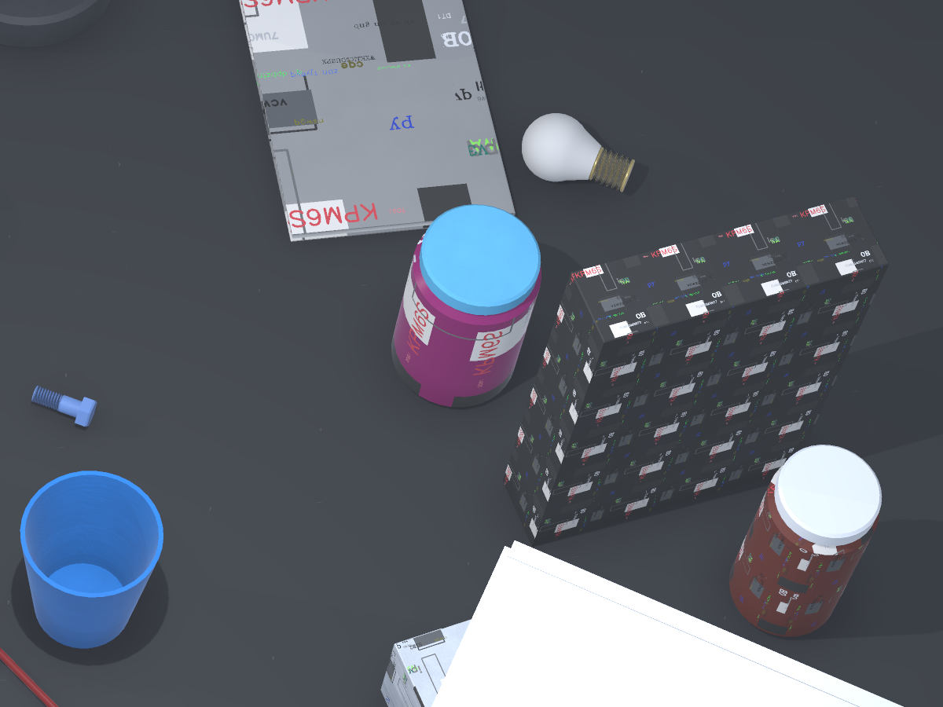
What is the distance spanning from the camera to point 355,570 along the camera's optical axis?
247.2 cm

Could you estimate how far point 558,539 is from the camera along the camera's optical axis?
2.51 meters

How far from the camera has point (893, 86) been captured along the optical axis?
274.5 cm

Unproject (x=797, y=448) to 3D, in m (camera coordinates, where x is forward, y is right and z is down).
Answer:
(2.530, 0.224, 0.065)

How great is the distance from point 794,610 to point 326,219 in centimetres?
43.8

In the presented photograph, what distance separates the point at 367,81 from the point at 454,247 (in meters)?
0.26

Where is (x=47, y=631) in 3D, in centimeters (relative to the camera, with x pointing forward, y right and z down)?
(240.8, -27.7, 18.2)

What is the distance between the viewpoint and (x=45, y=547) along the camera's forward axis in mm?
2400

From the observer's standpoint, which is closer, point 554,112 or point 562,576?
point 562,576

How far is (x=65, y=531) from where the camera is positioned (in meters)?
2.40

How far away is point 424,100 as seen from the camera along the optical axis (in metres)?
2.66

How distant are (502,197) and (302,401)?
0.22 metres

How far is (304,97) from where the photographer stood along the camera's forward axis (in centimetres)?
264.9

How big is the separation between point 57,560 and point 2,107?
0.37 meters

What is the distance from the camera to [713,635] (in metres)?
1.97

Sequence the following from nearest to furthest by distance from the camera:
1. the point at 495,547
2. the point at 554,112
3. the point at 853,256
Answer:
the point at 853,256 < the point at 495,547 < the point at 554,112

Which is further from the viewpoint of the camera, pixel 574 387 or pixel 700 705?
pixel 574 387
